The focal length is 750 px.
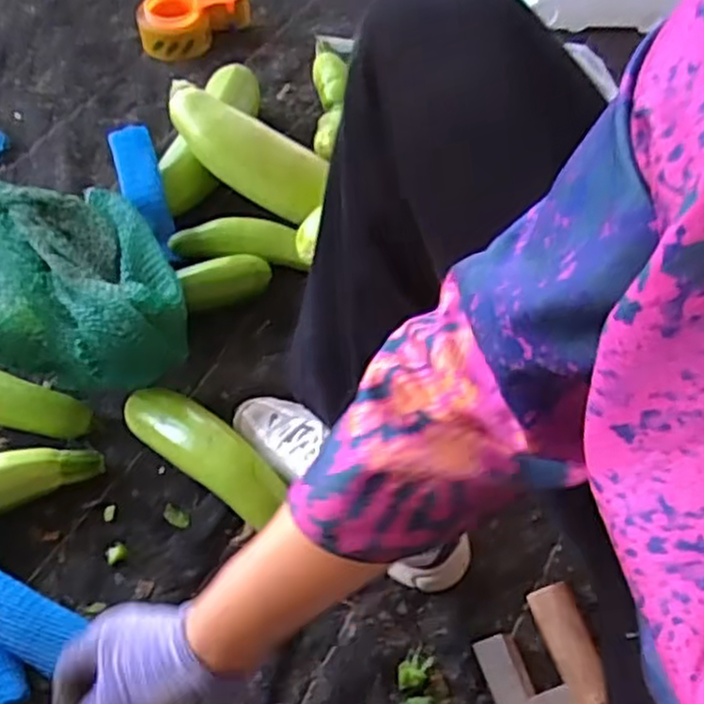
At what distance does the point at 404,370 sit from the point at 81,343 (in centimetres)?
38.6

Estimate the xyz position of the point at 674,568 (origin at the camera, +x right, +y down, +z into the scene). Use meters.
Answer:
(0.104, 0.070, 0.246)

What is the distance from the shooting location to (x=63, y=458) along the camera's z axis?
0.679m

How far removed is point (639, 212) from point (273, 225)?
2.167 ft

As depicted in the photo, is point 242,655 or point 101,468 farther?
point 101,468

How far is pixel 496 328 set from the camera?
30.0 cm

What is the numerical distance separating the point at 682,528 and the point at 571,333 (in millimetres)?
77

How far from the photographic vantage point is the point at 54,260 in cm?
70.4

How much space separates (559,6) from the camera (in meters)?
1.185

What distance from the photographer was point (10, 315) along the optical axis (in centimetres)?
64.2

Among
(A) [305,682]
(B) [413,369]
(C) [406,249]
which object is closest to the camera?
(B) [413,369]

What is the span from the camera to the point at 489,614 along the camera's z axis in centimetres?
69.1

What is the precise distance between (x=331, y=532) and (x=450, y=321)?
0.125m

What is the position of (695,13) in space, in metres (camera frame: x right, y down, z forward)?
(0.093, -0.092, 0.221)

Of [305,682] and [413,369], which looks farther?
[305,682]

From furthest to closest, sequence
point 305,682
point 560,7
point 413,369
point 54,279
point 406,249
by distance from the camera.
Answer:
point 560,7
point 54,279
point 305,682
point 406,249
point 413,369

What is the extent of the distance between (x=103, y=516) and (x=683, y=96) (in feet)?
1.989

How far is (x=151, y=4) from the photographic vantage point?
3.486 feet

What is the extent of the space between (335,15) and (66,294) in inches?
28.64

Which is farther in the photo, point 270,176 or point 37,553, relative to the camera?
point 270,176

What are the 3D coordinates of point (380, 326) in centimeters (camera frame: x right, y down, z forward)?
(2.0, -1.9, 57.5)

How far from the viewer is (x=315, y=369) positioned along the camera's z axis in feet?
2.014

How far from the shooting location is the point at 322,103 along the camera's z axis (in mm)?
1055
